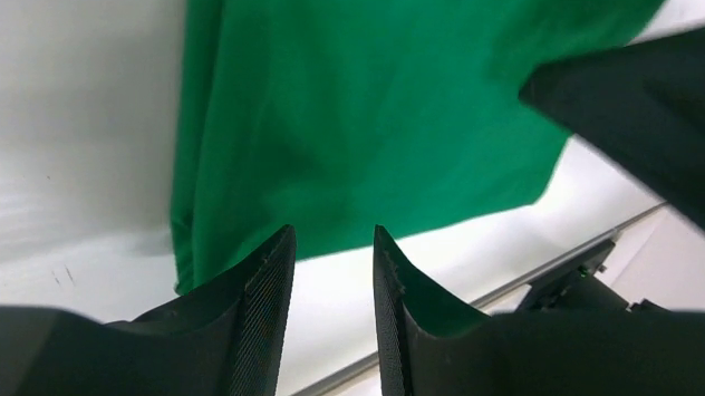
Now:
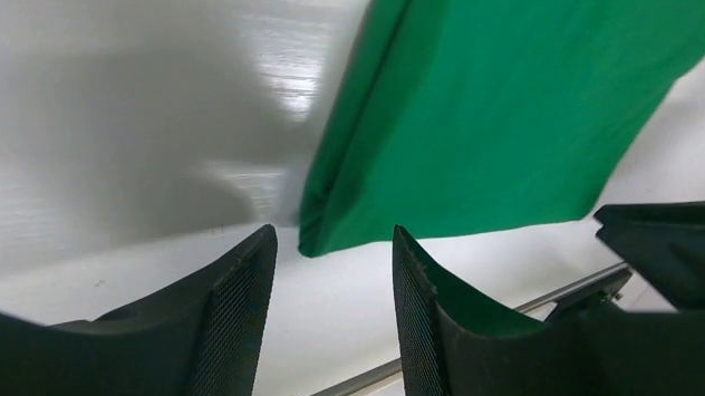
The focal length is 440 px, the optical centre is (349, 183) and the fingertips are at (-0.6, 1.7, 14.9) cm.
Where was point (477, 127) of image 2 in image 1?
[374, 126]
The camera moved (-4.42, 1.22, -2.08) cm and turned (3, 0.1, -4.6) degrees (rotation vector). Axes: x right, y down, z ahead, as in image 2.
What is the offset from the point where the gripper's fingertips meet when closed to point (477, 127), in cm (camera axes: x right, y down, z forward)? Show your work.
Same point in image 1: (374, 126)
Lens distortion: small
Without the rotation = (374, 126) rotated by (-3, -0.1, 4.6) degrees = (377, 151)
Parallax in x = 377 − 477 = -100 px
Pixels from centre = 377 − 349 = 28 px
Depth = (focal length × move right − pixels from centre × move ahead) ÷ parallax = (440 × (-4.42) − 28 × (-2.08)) ÷ (-100) = (-1944.8 − (-58.24)) ÷ (-100) = -1886.56 ÷ (-100) = 18.9 cm
Right of the camera = (x − centre x) × depth ÷ focal length = (477 − 349) × 18.9 ÷ 440 = 5.5 cm
Down from the camera = (y − centre y) × depth ÷ focal length = (127 − 183) × 18.9 ÷ 440 = -2.4 cm
Offset = (right, down, depth) − fingertips = (5.5, -2.4, 18.9) − (-0.6, 1.7, 14.9) = (6.1, -4.1, 4.0) cm
Between the fingers? no
